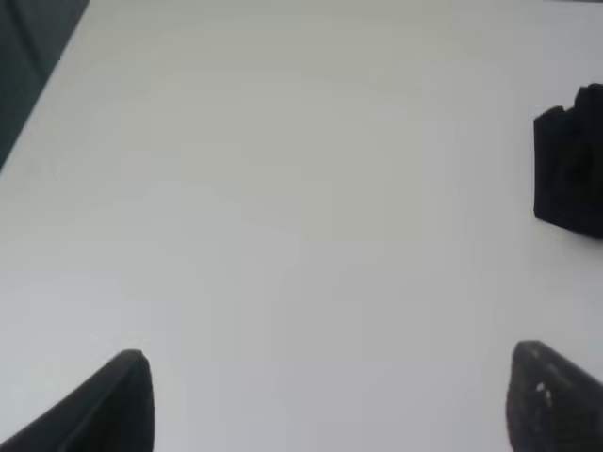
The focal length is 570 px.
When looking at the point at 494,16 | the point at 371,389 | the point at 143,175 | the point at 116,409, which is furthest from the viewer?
the point at 494,16

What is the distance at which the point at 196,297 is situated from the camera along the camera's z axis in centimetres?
41.5

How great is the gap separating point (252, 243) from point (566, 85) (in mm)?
354

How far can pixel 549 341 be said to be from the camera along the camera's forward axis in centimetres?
40.0

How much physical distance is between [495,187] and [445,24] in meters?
0.230

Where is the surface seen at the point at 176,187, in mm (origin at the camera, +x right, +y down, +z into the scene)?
(-104, -30, 479)

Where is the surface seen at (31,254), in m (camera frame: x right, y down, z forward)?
(-0.203, 0.024, 0.436)

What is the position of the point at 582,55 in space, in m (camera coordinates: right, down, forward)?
(0.290, -0.173, 0.595)

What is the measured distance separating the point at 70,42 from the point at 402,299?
43.1cm

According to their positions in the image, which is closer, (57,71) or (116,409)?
(116,409)

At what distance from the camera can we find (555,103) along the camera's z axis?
1.801 ft

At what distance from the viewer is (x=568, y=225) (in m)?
0.441

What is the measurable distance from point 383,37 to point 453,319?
332 mm

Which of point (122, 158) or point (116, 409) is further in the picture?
point (122, 158)

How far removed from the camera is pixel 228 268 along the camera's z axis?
1.414ft

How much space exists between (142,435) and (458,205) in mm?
405

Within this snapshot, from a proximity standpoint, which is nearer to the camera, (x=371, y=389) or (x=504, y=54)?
(x=371, y=389)

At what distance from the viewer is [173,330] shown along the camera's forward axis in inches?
15.71

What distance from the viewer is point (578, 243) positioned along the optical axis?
1.479 feet

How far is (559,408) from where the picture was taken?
0.091 metres

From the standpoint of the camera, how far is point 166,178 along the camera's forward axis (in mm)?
484

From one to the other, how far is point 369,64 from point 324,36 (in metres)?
0.064

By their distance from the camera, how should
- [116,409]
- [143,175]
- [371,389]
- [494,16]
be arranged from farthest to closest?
[494,16] → [143,175] → [371,389] → [116,409]
